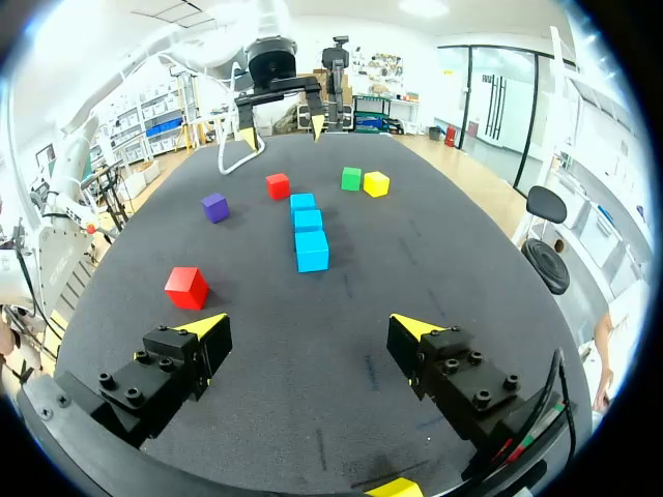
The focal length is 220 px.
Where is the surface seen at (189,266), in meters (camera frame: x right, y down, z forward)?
(-0.152, 0.031, 0.228)

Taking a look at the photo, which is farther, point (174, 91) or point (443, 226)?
point (174, 91)

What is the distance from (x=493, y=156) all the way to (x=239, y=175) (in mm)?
4152

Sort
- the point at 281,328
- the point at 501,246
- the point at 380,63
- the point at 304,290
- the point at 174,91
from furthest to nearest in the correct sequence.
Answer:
the point at 380,63 → the point at 174,91 → the point at 501,246 → the point at 304,290 → the point at 281,328

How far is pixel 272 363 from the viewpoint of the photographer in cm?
15.0

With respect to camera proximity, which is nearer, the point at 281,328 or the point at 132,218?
the point at 281,328

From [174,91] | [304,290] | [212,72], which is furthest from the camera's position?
[174,91]

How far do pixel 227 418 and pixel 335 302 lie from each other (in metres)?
0.139

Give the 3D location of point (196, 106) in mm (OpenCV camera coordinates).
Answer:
(-2303, -2574, 3130)

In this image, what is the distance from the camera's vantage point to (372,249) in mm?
250

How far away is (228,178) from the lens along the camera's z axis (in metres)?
0.412

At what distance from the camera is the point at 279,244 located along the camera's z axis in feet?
0.844

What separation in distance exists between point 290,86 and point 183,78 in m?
4.299

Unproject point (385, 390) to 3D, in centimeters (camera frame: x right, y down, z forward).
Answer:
(5.1, 11.3, 13.0)

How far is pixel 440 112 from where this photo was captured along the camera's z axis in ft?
11.521

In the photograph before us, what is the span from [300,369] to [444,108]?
16.915 ft

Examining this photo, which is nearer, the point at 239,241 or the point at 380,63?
the point at 239,241

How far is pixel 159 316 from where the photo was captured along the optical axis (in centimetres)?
17.3

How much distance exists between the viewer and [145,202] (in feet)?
1.184

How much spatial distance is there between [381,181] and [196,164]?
1.566ft

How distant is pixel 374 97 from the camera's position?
323.6cm

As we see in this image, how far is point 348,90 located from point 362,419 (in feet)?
12.347

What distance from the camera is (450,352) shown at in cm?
5.9
